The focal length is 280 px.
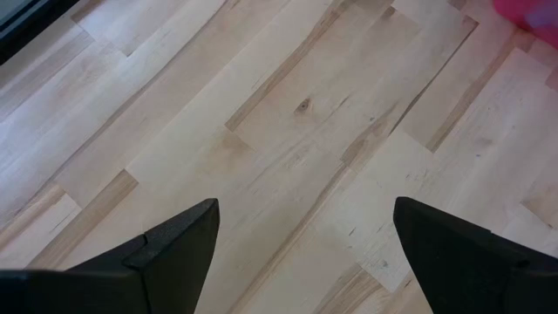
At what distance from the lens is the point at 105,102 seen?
289mm

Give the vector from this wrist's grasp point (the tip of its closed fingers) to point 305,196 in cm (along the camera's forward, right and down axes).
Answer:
(15.5, 1.2, 1.5)

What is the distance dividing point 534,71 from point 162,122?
387 millimetres

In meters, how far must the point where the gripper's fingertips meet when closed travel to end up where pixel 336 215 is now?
0.159

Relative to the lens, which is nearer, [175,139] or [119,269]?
[119,269]

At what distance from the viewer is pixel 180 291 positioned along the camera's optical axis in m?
0.076

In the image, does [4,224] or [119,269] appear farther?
[4,224]

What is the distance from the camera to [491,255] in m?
0.063

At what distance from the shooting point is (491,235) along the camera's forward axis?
0.072 m

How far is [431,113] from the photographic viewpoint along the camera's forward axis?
282mm

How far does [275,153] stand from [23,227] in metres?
0.246

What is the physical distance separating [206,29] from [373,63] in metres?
0.184

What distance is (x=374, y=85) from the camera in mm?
289

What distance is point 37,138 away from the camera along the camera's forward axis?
0.281 meters

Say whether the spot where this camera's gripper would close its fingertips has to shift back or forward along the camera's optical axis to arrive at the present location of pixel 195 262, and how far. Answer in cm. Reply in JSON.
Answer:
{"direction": "back", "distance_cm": 2.4}

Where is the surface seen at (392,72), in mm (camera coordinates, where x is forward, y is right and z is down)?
(292, 116, -90)

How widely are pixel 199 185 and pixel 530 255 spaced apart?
0.245 metres

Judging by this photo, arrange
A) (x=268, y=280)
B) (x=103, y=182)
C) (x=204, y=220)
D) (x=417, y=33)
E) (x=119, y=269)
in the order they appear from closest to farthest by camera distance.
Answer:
(x=119, y=269) < (x=204, y=220) < (x=268, y=280) < (x=103, y=182) < (x=417, y=33)

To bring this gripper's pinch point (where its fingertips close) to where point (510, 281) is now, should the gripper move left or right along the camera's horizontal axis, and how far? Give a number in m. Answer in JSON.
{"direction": "right", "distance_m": 0.038}

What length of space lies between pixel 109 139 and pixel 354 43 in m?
0.271

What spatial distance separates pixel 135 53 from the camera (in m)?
0.301

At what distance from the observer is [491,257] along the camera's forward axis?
0.207 ft

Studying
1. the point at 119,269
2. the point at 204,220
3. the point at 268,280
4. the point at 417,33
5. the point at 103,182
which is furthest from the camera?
the point at 417,33

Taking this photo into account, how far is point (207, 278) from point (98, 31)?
287 millimetres

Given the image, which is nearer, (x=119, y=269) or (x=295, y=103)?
(x=119, y=269)

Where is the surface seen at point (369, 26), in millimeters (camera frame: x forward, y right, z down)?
(305, 95, -145)

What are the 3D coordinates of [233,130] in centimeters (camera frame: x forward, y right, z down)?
(28.0, -4.8, -2.9)
